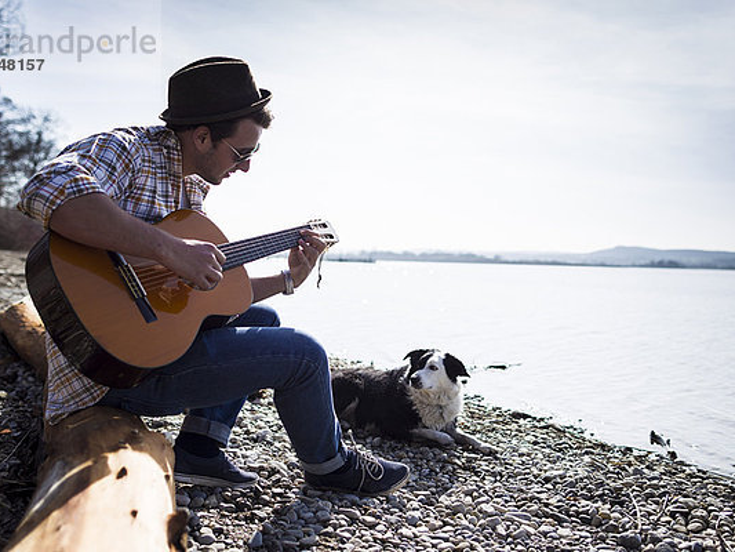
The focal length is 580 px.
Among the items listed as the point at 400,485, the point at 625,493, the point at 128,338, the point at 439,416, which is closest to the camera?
the point at 128,338

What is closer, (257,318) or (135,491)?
(135,491)

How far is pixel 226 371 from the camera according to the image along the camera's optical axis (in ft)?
9.44

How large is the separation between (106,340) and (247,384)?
0.75 metres

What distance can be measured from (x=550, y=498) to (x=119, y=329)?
3277 mm

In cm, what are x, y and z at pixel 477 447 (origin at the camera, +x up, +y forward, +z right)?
(-160, 538, 102)

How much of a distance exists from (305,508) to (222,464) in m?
0.55

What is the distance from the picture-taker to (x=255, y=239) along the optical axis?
3532 millimetres

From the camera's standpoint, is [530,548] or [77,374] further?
[530,548]

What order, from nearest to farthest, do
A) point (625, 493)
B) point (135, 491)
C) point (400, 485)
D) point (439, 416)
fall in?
point (135, 491), point (400, 485), point (625, 493), point (439, 416)

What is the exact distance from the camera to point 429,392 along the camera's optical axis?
215 inches

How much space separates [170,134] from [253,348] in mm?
1212

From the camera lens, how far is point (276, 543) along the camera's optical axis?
9.75 ft

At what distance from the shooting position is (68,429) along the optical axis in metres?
2.55

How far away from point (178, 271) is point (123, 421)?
2.39 ft

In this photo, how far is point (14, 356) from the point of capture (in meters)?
5.84

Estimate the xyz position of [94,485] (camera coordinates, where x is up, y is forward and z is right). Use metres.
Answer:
(-0.73, 2.02, -0.96)

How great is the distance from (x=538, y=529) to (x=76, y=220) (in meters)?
3.17

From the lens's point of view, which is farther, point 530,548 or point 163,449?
point 530,548

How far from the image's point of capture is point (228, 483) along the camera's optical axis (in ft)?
11.3

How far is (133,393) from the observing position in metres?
2.79

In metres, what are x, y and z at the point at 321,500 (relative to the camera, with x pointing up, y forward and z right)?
(-1.37, 3.53, -0.28)

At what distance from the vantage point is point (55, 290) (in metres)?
2.47
